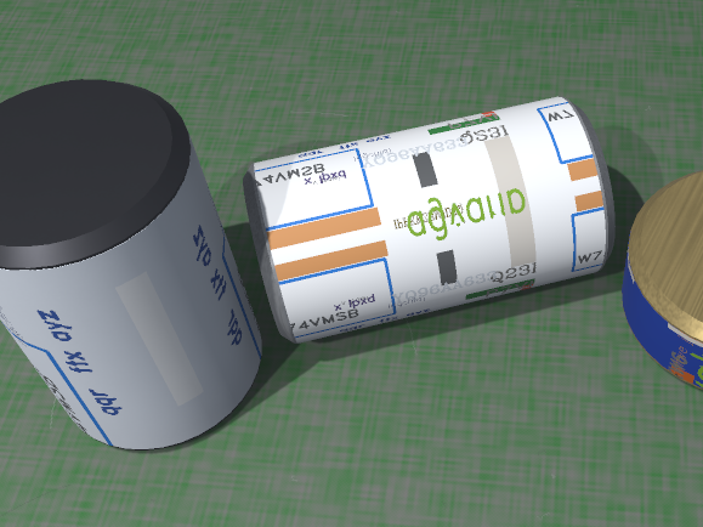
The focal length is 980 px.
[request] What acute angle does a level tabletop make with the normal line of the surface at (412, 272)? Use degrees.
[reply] 19°
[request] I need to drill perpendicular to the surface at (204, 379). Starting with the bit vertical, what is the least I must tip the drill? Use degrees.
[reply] 90°
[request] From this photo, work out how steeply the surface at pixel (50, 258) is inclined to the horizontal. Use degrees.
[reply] 45°
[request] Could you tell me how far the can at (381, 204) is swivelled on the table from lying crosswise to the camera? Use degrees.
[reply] 11°
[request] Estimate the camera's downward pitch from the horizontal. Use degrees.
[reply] 50°
